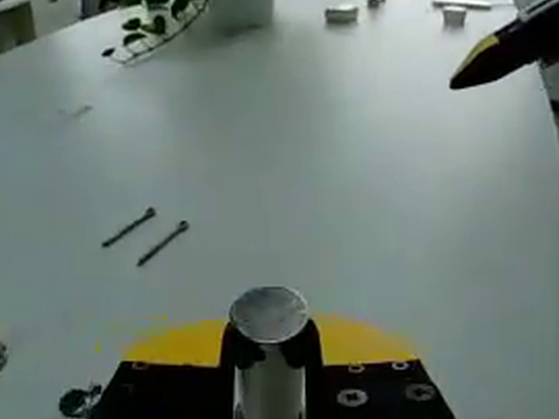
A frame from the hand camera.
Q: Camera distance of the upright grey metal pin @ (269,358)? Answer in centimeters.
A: 10.6 centimeters.
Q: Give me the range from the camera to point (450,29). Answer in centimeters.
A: 74.8 centimeters.
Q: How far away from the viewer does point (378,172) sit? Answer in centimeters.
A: 37.4 centimeters.
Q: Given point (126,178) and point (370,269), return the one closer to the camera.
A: Point (370,269).
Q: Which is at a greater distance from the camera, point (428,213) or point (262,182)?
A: Point (262,182).
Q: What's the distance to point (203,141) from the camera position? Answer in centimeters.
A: 44.2 centimeters.
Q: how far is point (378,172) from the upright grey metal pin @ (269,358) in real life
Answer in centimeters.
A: 29.0 centimeters.
